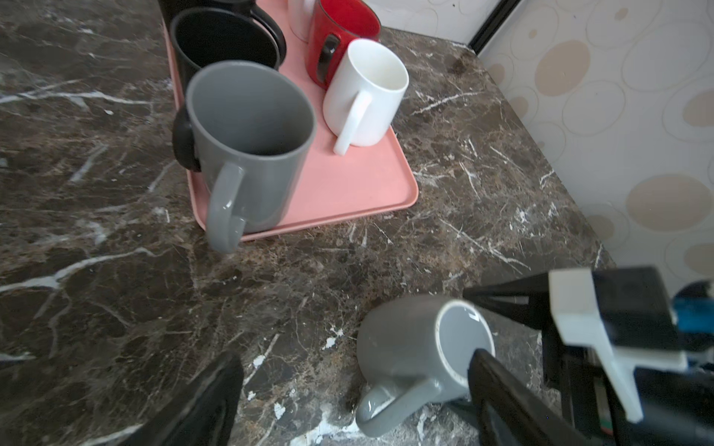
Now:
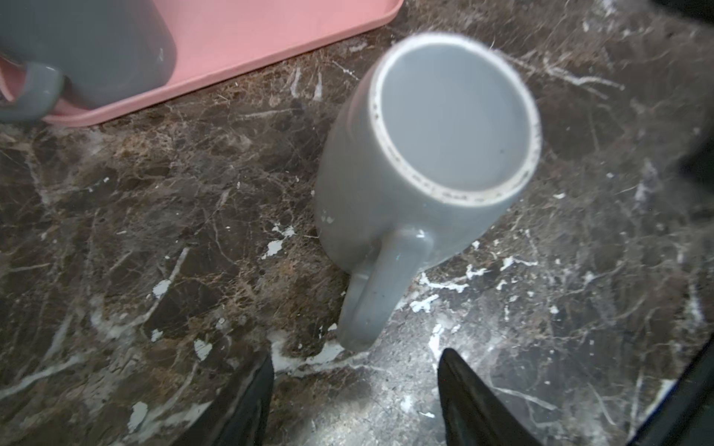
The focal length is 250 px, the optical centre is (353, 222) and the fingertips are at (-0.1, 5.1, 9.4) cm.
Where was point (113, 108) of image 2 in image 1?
[252, 235]
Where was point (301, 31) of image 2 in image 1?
[359, 202]
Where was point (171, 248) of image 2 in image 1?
[268, 333]
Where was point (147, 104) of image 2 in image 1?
[269, 235]
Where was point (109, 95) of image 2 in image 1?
[253, 227]
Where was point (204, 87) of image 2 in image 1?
[302, 229]
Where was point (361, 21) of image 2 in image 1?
[393, 205]
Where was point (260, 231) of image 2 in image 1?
[323, 329]
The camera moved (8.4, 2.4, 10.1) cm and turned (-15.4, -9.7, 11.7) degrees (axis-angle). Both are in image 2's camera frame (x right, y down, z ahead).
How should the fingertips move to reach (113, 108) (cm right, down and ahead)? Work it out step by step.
Match in image 1: (252, 235)
Lens distortion: small
Corrected for the turn = (252, 235) rotated by (15.4, 9.7, -11.7) degrees = (295, 184)
Parallax in x = 295 - 113 = 182 px
Pixels from centre = 295 - 353 = -58 px
Depth = (focal length × move right - pixels from centre × move ahead) / parallax = (250 × 8.4 - (-58) × 10.1) / 182 = (2100 - (-585.8)) / 182 = 2685.8 / 182 = 14.8 cm
Right of the camera ≈ -14.3 cm
Down from the camera ≈ -6.3 cm
Offset = (right, down, depth) - fingertips = (-14.3, -6.3, 14.8) - (-0.1, 5.1, 9.4) = (-14.2, -11.4, 5.4) cm
Between the fingers? no
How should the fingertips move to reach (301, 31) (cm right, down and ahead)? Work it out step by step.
Match in image 1: (359, 202)
Lens distortion: small, but non-square pixels can throw off triangulation
Depth by eye ≈ 18.8 cm
Right of the camera ≈ -4.0 cm
Down from the camera ≈ -13.5 cm
Offset = (right, down, depth) - fingertips = (-4.0, -13.5, 18.8) - (-0.1, 5.1, 9.4) = (-3.9, -18.6, 9.4) cm
Between the fingers? no
